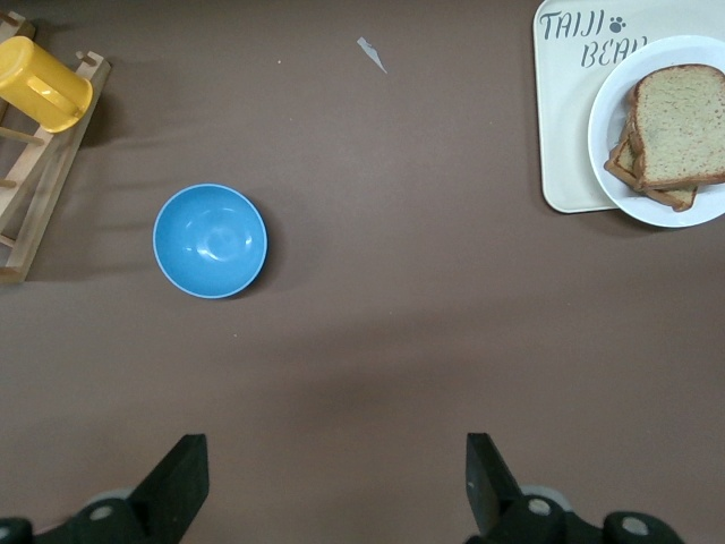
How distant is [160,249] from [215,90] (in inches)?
8.29

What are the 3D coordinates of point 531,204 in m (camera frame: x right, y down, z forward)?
(0.212, -0.092, 0.559)

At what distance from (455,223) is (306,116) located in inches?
9.12

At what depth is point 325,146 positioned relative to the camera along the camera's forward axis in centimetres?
55.1

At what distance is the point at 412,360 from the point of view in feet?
1.89

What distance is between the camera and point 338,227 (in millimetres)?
560

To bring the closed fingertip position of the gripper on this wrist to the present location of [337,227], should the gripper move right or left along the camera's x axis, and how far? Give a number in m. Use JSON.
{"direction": "left", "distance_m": 0.027}

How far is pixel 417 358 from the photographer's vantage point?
1.885 feet

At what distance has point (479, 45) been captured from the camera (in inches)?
21.28

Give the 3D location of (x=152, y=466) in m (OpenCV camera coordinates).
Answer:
(-0.289, 0.256, 0.588)

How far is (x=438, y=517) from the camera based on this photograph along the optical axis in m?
0.59

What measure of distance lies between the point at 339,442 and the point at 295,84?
1.527 ft

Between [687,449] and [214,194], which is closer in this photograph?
[214,194]

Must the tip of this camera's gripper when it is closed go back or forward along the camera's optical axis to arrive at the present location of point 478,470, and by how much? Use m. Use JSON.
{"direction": "back", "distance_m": 0.032}

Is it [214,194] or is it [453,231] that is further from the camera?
[453,231]

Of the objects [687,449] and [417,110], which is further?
[687,449]

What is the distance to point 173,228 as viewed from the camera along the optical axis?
0.53 m

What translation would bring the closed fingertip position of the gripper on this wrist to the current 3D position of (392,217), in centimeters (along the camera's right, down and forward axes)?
(4.4, -13.8, 39.5)

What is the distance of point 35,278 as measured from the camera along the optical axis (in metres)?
0.57

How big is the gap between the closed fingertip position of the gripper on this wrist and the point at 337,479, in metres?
0.47

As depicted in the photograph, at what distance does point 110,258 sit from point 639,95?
677 mm

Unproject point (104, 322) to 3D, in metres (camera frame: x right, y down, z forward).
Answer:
(-0.343, 0.060, 0.571)

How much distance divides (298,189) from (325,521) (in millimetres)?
446

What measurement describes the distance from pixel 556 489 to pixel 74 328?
26.71 inches

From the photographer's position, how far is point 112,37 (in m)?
0.54
